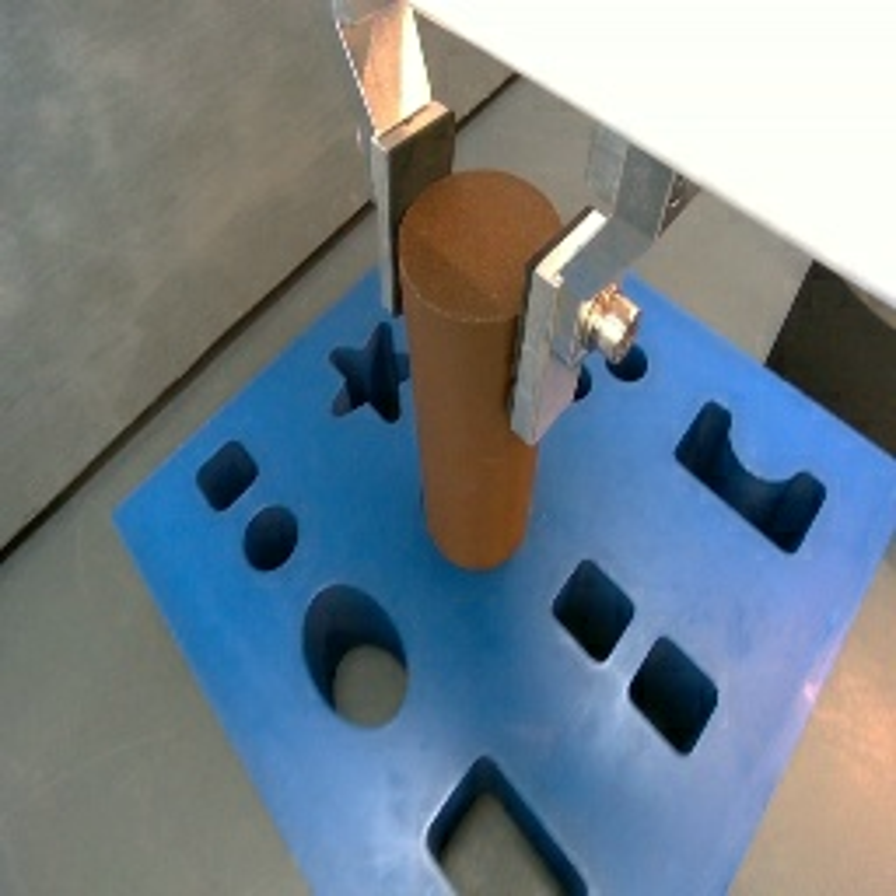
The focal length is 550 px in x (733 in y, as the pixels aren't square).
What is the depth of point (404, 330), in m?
0.259
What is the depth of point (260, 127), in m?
0.336
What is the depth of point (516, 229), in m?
0.135
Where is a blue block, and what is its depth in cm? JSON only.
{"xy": [610, 705], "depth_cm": 18.0}
